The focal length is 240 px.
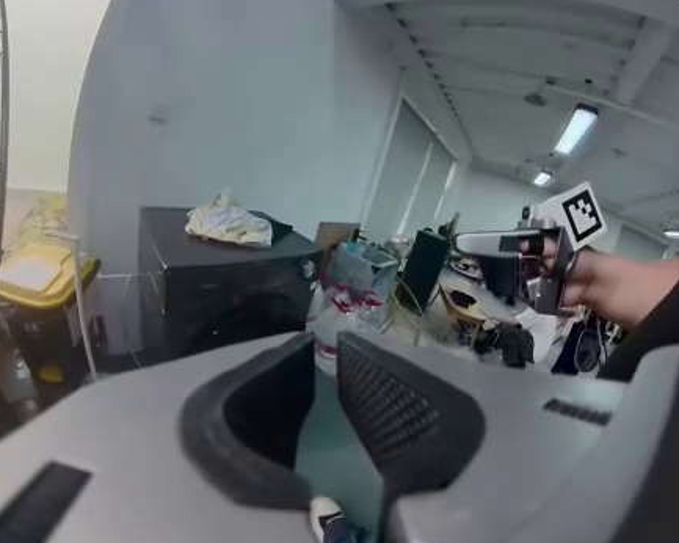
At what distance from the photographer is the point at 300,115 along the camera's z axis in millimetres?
1310

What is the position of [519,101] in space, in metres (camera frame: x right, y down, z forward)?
(2.177, -1.849, 1.932)

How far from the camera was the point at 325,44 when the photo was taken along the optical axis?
1123 mm

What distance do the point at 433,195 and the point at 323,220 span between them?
3633 millimetres

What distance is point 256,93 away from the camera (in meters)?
1.017

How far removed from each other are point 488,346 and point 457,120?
3470 mm

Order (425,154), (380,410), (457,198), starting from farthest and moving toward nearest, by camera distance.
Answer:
1. (457,198)
2. (425,154)
3. (380,410)

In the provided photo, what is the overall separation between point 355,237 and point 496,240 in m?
2.193

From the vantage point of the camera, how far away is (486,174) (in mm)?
4829

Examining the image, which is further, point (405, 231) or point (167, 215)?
point (405, 231)

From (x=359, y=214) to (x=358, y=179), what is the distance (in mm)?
408

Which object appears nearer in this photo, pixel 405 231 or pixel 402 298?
pixel 402 298

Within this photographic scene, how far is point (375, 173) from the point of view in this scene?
2286mm

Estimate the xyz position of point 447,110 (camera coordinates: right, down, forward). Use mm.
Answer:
(1697, -2340, 2869)

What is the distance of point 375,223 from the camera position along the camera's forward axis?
318.5 centimetres

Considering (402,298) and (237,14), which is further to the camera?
(402,298)

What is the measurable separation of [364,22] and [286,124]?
3.824 ft

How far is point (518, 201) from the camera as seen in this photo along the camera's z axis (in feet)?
14.778

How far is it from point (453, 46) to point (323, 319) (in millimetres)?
2627

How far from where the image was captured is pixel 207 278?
57.5 centimetres

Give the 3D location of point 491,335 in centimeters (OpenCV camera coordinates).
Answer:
(179.2, 81.1, 260.8)

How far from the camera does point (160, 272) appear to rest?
19.89 inches

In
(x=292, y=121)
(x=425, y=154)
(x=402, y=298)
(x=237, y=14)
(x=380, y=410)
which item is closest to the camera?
(x=380, y=410)
